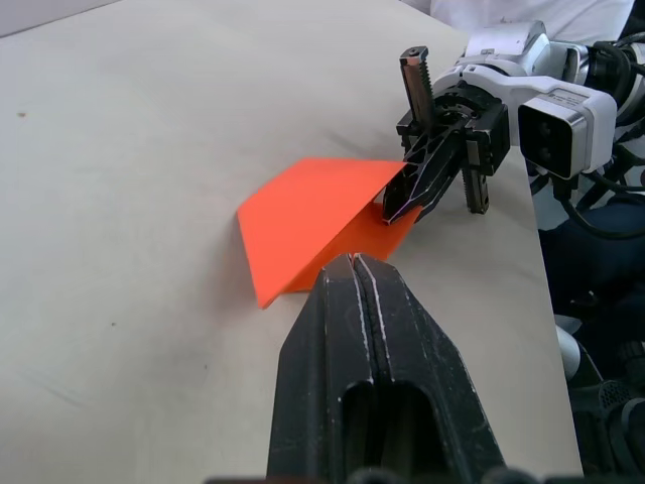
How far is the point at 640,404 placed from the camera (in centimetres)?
31.6

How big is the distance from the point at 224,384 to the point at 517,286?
187 millimetres

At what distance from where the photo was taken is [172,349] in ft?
0.500

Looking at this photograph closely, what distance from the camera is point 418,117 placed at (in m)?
0.255

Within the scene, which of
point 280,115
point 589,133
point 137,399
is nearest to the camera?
point 137,399

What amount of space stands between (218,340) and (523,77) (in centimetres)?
24.5

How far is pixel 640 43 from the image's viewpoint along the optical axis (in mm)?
293

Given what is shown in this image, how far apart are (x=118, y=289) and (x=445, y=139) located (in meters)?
0.195

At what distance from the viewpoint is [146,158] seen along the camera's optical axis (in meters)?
0.214

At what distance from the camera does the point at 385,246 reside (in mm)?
225

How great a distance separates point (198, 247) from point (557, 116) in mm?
200

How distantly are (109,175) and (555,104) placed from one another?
0.241 m

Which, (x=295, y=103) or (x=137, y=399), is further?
(x=295, y=103)

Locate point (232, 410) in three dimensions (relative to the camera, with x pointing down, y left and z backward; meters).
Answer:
(0.063, 0.033, -0.146)

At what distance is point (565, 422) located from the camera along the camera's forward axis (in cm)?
18.9

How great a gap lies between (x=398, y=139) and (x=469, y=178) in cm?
6.6

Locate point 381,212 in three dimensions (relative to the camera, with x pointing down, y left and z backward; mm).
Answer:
(-17, -36, -239)

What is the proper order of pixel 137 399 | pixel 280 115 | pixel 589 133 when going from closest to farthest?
pixel 137 399 → pixel 589 133 → pixel 280 115

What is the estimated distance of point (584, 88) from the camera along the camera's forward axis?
8.56 inches

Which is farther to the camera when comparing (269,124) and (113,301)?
(269,124)

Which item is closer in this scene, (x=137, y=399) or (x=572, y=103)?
(x=137, y=399)

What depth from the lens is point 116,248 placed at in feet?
0.567

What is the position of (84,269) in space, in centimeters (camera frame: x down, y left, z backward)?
(1.2, 9.8, -16.2)
